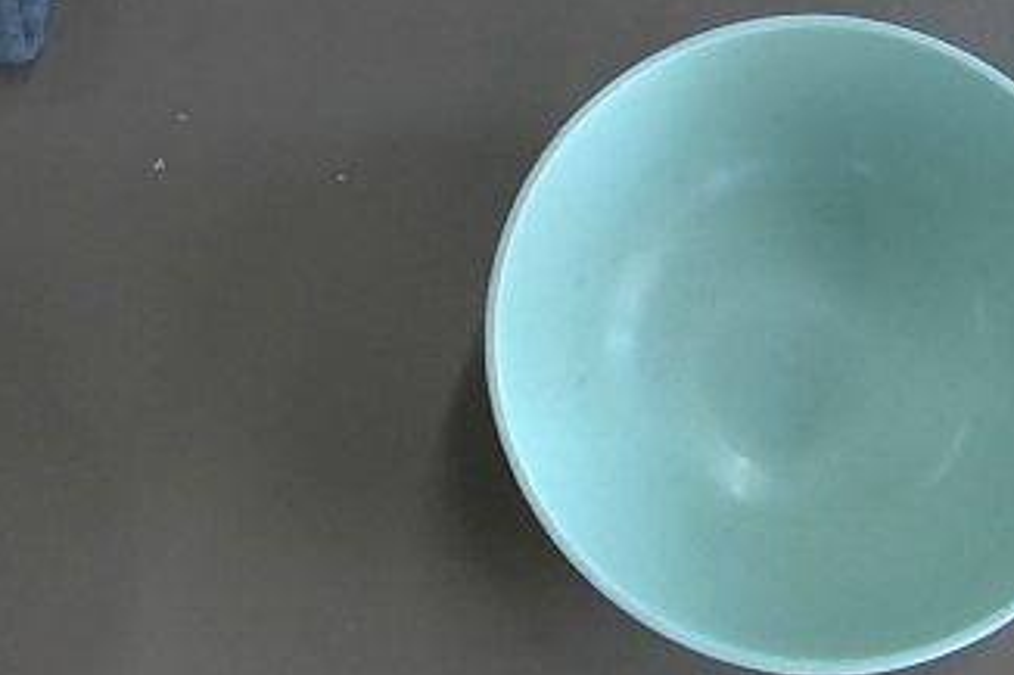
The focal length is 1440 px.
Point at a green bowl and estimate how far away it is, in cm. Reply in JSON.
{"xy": [819, 349], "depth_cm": 33.9}
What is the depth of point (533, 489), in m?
0.286
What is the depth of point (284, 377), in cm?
35.1
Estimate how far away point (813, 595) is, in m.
0.305
